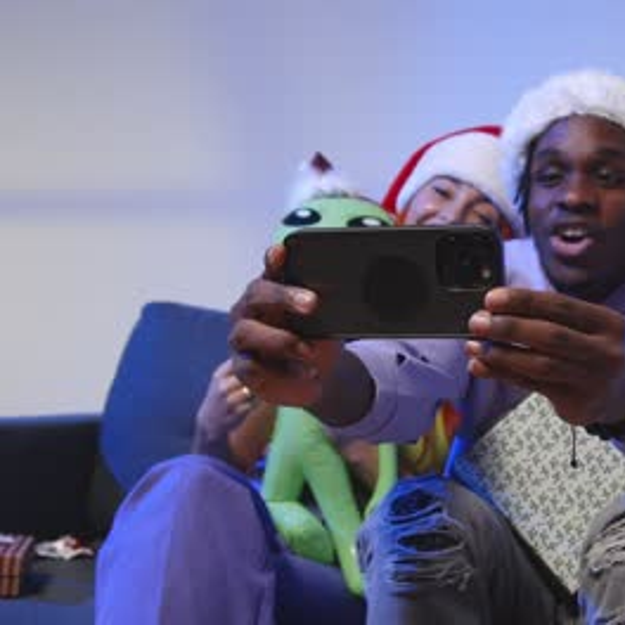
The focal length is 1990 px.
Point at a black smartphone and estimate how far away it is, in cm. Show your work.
Location: (394, 278)
Opposite edges: (285, 282), (503, 273)
Span in pixels = √((503 − 285)² + (282 − 273)²) = 218 px
Physical span ≈ 15.0 cm
Depth = focal length × physical span ÷ span in pixels = 1990 × 15.0 ÷ 218 = 136.9 cm
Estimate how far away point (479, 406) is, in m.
1.69
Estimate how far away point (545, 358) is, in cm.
135.3
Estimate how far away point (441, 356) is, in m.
1.63
